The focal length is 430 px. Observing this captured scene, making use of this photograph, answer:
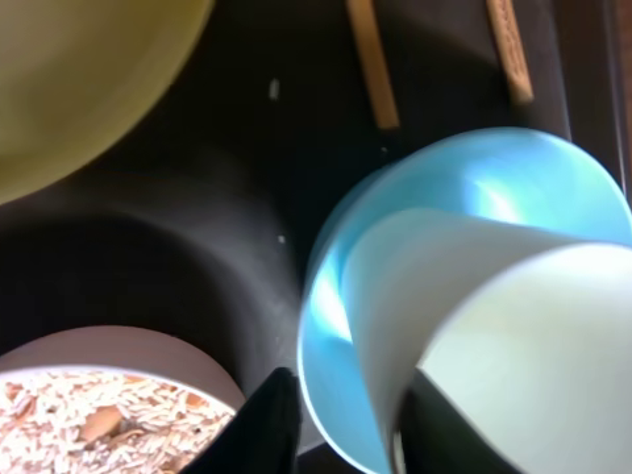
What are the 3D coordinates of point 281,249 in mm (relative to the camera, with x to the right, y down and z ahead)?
(-13, 5, 159)

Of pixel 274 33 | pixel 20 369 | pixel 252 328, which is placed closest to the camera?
pixel 20 369

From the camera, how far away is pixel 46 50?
0.126m

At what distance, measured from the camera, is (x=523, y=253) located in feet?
0.285

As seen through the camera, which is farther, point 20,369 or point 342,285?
point 342,285

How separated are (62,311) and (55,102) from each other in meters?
0.068

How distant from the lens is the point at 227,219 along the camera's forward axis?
0.151m

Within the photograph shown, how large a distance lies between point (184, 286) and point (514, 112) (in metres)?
0.141

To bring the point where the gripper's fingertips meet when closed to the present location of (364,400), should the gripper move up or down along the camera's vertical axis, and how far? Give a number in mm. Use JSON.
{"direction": "down", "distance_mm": 26}

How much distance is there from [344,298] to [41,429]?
108 millimetres

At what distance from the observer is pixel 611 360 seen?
4.18 inches

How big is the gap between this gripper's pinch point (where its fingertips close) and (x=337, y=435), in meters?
0.044

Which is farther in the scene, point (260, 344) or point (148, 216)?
point (260, 344)

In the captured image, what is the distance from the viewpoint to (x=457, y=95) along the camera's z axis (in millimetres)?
157

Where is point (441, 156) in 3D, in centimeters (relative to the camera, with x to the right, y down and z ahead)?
(3.5, -2.2, 11.6)

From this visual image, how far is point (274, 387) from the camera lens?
0.083 meters

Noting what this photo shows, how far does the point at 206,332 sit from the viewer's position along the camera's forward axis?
0.161 meters

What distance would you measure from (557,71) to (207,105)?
134mm

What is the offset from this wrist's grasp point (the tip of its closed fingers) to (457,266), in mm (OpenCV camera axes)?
(28, -27, 1)

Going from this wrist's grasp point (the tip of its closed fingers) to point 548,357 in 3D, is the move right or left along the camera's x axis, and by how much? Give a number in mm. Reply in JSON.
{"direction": "right", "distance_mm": 63}

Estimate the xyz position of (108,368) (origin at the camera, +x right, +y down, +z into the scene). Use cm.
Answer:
(-5.1, 3.3, 10.9)

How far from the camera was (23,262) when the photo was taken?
0.141 meters

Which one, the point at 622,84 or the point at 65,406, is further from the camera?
the point at 622,84

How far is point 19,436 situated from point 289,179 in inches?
4.78

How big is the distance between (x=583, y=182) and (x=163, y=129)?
0.136 meters

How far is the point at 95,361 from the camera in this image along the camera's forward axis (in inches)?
4.43

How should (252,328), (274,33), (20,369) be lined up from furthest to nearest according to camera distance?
(252,328), (274,33), (20,369)
